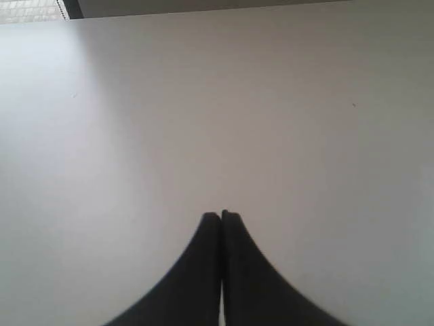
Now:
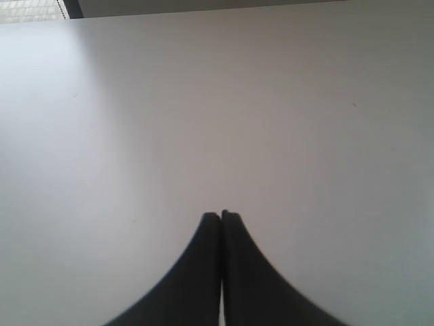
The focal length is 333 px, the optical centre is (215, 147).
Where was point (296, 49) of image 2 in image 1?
[295, 49]
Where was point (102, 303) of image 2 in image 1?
[100, 303]
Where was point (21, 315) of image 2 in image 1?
[19, 316]
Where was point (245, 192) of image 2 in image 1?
[244, 192]
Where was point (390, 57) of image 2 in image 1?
[390, 57]
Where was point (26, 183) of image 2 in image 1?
[24, 183]
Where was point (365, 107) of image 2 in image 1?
[365, 107]
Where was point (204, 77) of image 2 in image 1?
[204, 77]
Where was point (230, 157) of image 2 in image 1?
[229, 157]
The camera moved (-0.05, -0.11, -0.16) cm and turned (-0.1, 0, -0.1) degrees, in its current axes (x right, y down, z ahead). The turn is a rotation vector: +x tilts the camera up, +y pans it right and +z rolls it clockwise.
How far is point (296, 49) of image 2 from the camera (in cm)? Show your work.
Match in image 1: (295, 49)
Lens distortion: small
Without the rotation = (295, 49) rotated by (0.1, 0, 0.1) degrees = (295, 49)
Disparity in x = 295 - 296 = -1 px, too small to triangulate
Depth: about 53.1 cm
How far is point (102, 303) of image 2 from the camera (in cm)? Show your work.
Match in image 1: (100, 303)
Lens distortion: small
Without the rotation = (100, 303) rotated by (0.1, 0, 0.1) degrees = (100, 302)
Disparity in x = 100 - 102 = -2 px, too small to triangulate
Depth: about 23.7 cm
